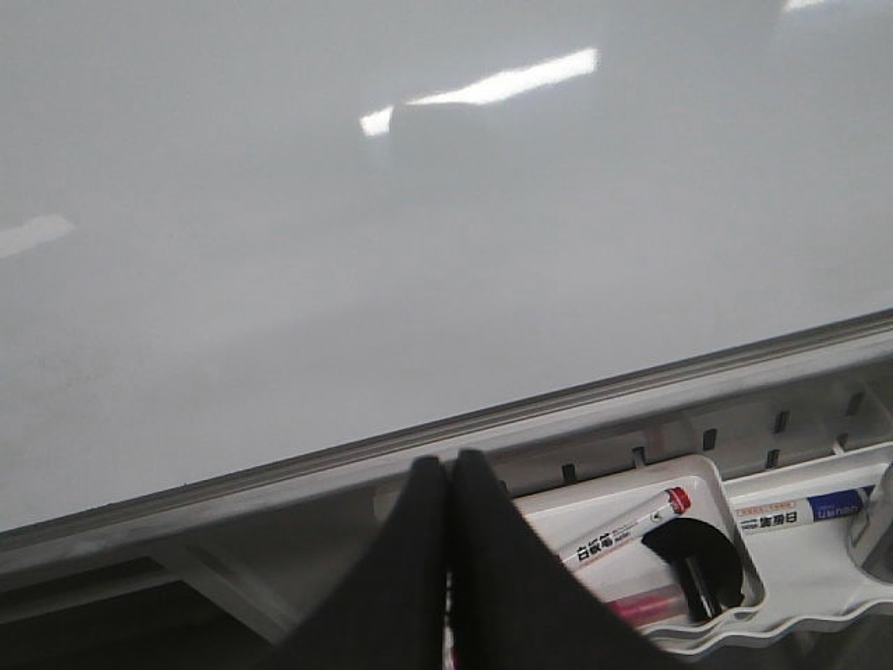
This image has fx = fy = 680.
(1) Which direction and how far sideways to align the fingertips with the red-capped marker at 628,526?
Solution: Should be 0.105 m right.
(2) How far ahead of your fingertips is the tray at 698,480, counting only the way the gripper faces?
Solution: Roughly 0.244 m ahead of the tips.
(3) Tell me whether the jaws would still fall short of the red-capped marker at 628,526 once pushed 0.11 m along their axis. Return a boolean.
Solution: true
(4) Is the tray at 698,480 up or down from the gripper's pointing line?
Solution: You'd move down.
